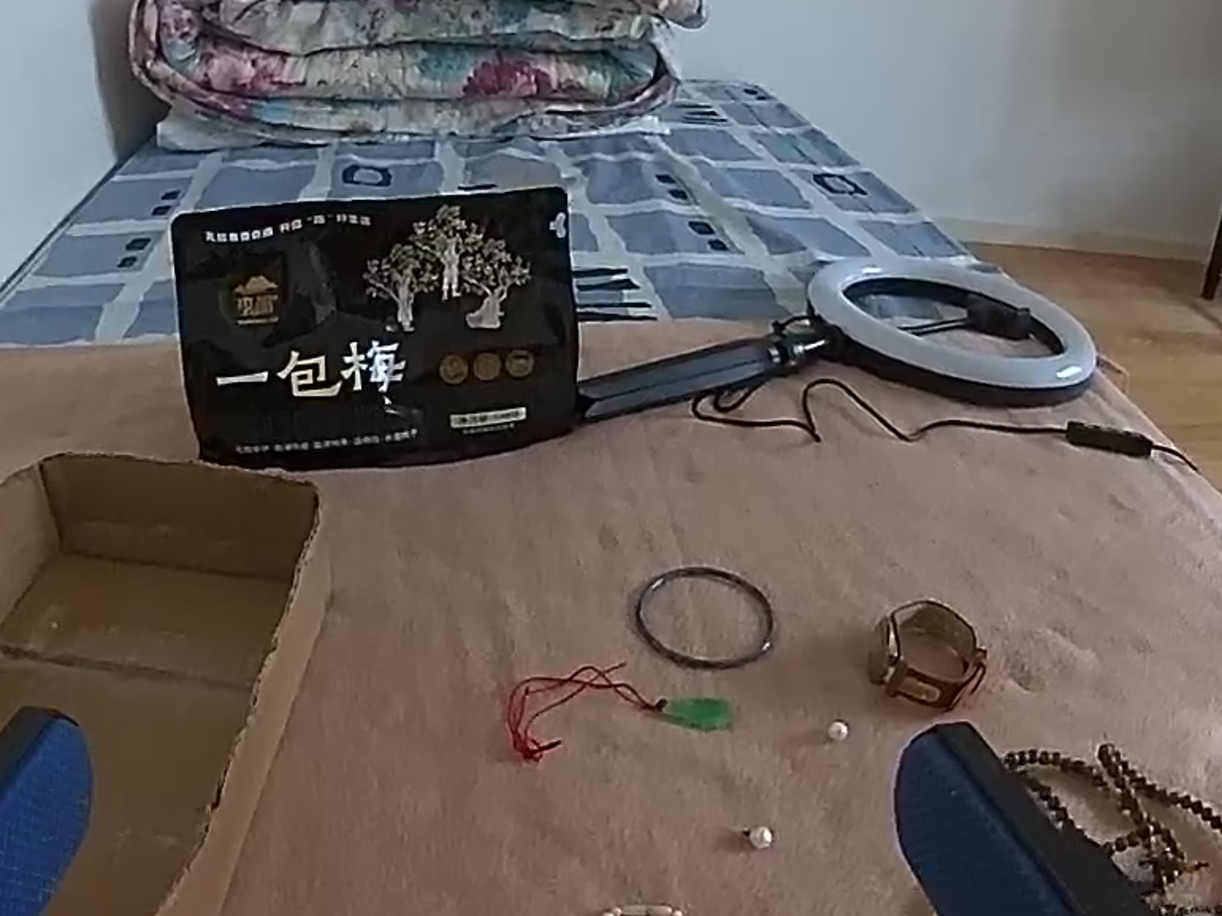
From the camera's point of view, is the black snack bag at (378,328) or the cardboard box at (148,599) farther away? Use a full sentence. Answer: From the camera's viewpoint, the farther of the cardboard box at (148,599) and the black snack bag at (378,328) is the black snack bag.
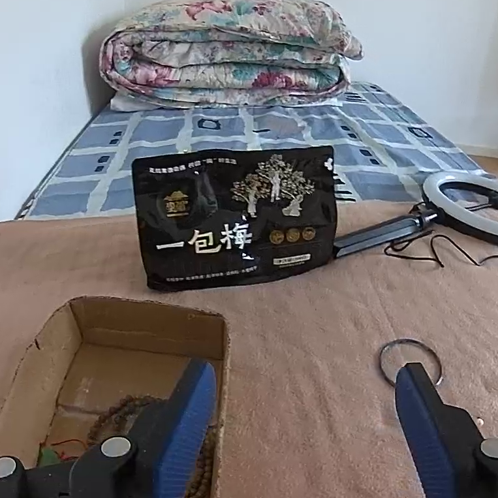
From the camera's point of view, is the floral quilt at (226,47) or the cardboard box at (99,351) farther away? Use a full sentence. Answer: From the camera's viewpoint, the farther of the cardboard box at (99,351) and the floral quilt at (226,47) is the floral quilt.
